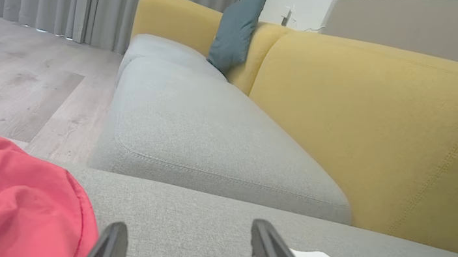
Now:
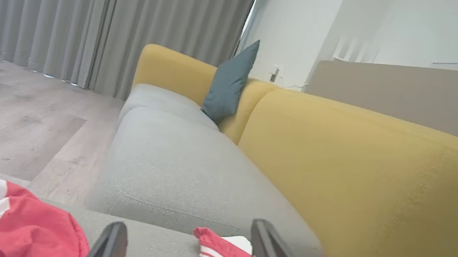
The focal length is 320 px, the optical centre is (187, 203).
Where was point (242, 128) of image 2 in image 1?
[253, 77]
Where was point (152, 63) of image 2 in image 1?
[151, 9]
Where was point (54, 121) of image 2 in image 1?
[50, 78]
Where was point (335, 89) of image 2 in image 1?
[356, 30]
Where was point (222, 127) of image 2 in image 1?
[230, 77]
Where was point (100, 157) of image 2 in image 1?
[101, 115]
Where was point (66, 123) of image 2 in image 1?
[63, 80]
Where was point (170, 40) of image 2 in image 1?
out of view
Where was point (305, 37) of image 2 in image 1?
out of view
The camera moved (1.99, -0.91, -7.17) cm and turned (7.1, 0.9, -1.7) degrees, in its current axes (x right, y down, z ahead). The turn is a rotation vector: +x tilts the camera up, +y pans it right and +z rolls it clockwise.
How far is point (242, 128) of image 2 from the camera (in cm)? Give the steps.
Same point in image 1: (253, 77)
Lens distortion: small
Corrected for the turn = (253, 77) rotated by (-7.1, -0.9, 1.7) degrees = (248, 123)
Parallax in x = 248 − 242 = 6 px, too small to triangulate
Estimated depth ≈ 174.2 cm
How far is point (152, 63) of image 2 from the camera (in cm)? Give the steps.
Same point in image 1: (151, 9)
Lens distortion: small
Corrected for the turn = (151, 9) rotated by (-7.1, -0.9, 1.7) degrees = (153, 58)
Parallax in y = 58 − 63 = -5 px, too small to triangulate
Estimated depth ≈ 271.9 cm
